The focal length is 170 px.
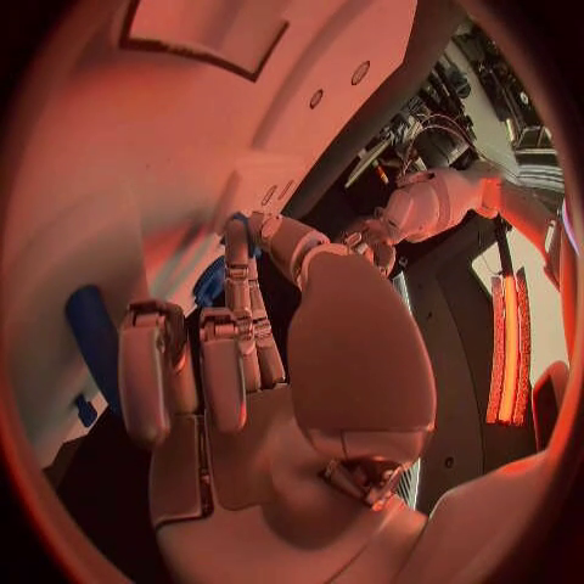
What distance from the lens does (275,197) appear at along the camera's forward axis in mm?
178

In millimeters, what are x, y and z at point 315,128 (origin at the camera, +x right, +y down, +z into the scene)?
(24, -113, 114)

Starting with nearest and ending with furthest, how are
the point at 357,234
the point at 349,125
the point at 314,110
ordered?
the point at 314,110, the point at 349,125, the point at 357,234

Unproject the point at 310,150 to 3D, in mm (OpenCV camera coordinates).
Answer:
(25, -121, 150)

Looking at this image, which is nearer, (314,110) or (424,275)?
(314,110)

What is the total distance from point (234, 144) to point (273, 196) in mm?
97

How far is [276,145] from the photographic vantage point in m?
0.094

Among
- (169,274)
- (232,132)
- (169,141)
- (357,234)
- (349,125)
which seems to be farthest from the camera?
(357,234)

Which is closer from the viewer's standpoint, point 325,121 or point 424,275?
point 325,121

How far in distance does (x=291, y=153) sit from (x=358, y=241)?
17.7 cm

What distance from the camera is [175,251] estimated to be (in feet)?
0.323

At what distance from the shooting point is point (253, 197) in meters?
0.134

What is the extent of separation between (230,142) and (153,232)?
5.6 cm

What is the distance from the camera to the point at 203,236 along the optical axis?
0.120 m

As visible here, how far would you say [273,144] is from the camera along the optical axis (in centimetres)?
9.0

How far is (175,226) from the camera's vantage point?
3.22 inches

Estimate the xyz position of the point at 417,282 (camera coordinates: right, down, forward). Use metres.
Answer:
(2.028, -0.103, 2.084)

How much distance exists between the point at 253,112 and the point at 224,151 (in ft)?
0.075

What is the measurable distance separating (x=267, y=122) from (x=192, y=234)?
7.8cm

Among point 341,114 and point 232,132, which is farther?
point 341,114

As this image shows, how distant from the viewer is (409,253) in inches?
88.05

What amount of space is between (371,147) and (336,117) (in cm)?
153.6

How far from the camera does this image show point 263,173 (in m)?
0.119
